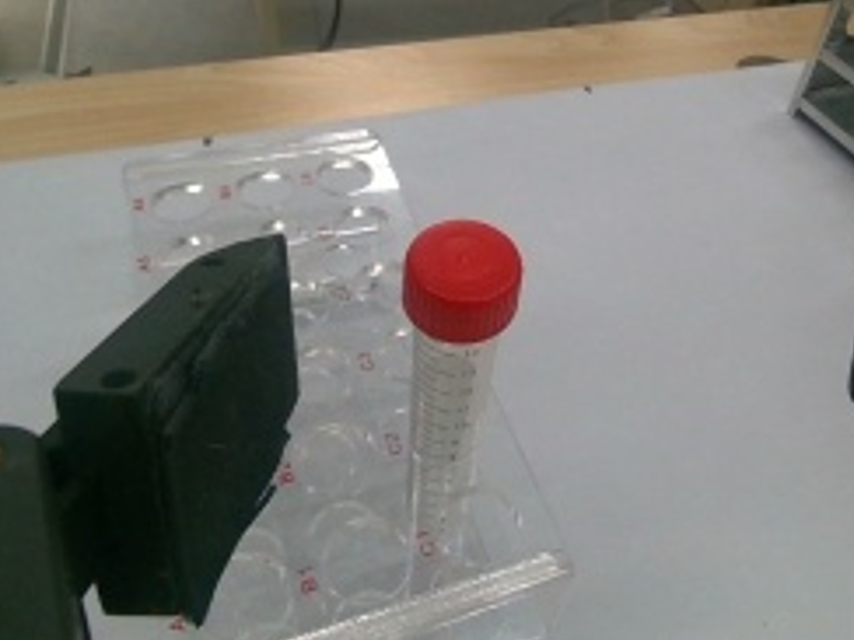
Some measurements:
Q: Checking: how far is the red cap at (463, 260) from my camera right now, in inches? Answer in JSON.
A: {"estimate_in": 5.2}
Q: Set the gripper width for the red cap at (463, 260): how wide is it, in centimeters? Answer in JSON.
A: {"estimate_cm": 1.9}
